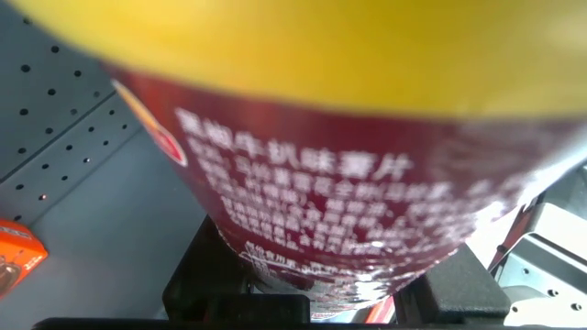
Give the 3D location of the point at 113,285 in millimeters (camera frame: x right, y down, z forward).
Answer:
(-190, 123, 315)

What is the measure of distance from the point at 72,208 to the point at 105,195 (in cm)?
3.0

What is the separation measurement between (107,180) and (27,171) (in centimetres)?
6.3

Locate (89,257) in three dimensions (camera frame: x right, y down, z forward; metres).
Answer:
(-0.203, 0.087, 0.296)

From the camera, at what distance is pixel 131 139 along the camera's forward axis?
31.2cm

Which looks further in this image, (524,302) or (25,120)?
(524,302)

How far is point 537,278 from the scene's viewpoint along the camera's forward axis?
1.265ft

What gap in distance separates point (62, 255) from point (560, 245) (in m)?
0.574

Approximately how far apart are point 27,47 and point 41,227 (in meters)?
0.162

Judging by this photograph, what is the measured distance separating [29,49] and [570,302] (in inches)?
24.27

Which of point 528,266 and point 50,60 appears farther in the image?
point 528,266

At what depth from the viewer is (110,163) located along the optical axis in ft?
0.999

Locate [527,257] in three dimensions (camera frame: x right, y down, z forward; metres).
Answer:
(0.308, 0.115, 0.391)

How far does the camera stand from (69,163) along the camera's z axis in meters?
0.282

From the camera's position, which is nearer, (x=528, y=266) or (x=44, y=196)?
(x=44, y=196)

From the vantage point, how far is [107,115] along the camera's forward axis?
28.8 cm

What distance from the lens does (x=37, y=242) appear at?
274mm

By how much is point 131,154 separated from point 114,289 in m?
0.144

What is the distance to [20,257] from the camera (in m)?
0.257

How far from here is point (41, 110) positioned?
24.5cm

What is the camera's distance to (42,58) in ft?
0.741
